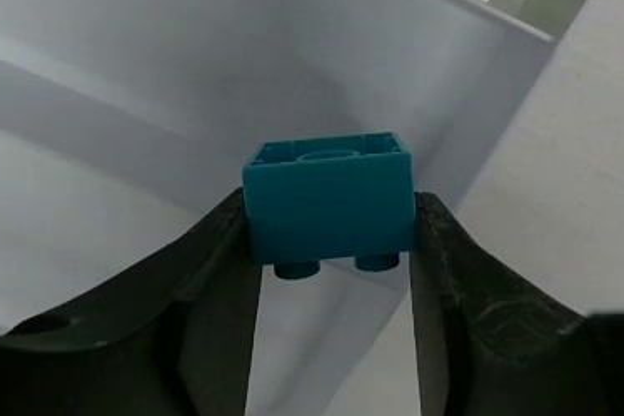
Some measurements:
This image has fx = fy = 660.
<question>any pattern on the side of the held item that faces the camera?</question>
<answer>No, that side is smooth and plain with no print on it.</answer>
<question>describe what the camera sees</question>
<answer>A teal toy brick is held upside down between two black gripper fingers, studs pointing down, in front of a blurry pale grey and white background.</answer>
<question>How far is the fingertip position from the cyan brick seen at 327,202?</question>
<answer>0.024 metres</answer>
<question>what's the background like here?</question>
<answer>It's mostly pale grey and white surfaces with soft shadows across them.</answer>
